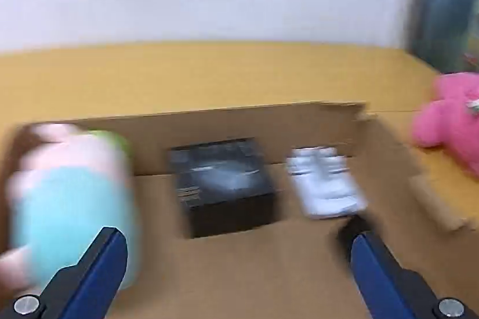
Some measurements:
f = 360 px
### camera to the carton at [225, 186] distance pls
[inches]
13.9 in

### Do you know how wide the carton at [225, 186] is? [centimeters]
9.6 cm

